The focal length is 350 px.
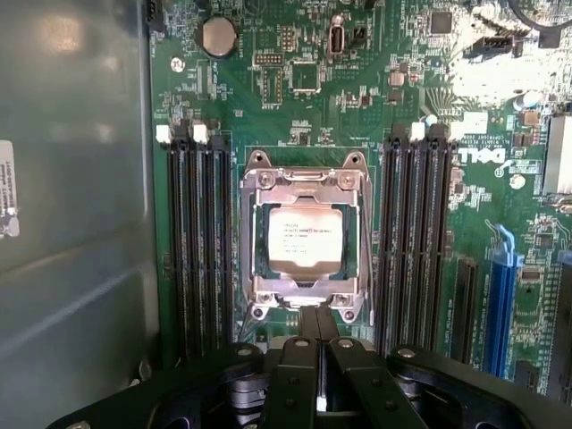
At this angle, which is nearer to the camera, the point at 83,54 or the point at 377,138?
the point at 83,54

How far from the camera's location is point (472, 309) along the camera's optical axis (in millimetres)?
204

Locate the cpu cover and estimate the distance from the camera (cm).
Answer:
(304, 179), 19.9 cm

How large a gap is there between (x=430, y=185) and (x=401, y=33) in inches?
3.33

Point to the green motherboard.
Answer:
(304, 107)

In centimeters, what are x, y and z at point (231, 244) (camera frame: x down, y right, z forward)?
(1.6, -3.2, 21.2)

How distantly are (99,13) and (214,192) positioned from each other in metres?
0.101

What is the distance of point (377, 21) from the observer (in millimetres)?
190

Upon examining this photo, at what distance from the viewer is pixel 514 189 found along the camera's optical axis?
199 millimetres

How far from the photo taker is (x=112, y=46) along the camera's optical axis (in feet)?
0.542

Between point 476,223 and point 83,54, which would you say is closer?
point 83,54

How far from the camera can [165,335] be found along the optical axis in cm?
22.3

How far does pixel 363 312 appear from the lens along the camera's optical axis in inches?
8.38

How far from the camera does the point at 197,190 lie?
0.206m

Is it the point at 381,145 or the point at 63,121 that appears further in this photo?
the point at 381,145

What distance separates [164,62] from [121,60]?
0.030 m

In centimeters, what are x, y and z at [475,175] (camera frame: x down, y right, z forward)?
(-2.5, 10.9, 19.9)

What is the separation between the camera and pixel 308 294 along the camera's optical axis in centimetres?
20.8

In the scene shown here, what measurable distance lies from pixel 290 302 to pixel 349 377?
0.123 metres
